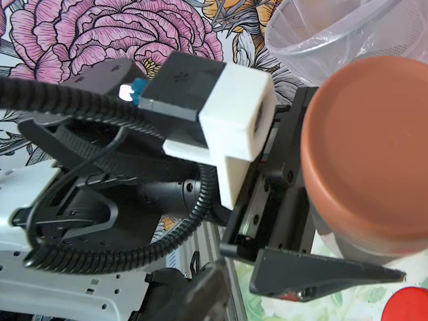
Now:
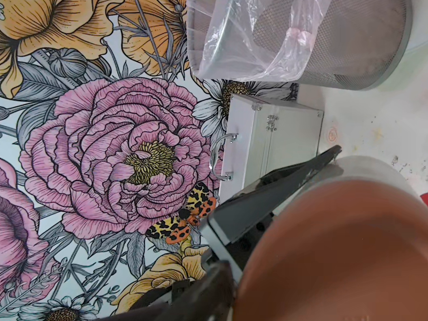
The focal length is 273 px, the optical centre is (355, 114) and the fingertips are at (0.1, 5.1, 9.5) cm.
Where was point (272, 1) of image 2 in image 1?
[384, 48]
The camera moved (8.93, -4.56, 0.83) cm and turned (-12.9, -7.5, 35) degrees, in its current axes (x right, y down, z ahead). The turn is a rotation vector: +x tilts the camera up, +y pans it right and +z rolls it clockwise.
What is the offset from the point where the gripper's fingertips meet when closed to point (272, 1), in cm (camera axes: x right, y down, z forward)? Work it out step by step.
Same point in image 1: (384, 48)
Lens distortion: small
With the camera's turn undone = (384, 48) rotated by (12.9, 7.5, -35) degrees = (355, -36)
Disparity in x = 355 − 272 = 83 px
Pixels from centre = 355 − 355 = 0 px
Depth = (focal length × move right − pixels from centre × move ahead) ÷ disparity = (273 × 8.93 − 0 × 0.83) ÷ 83 = (2437.89 − 0) ÷ 83 = 2437.89 ÷ 83 = 29.4 cm
Right of the camera ≈ -9.0 cm
Down from the camera ≈ -11.4 cm
From the fingertips = (right, down, depth) − fingertips = (-9.0, -11.4, 29.4) − (0.1, 5.1, 9.5) = (-9.1, -16.5, 19.9) cm
Is that point where the fingertips would close? no
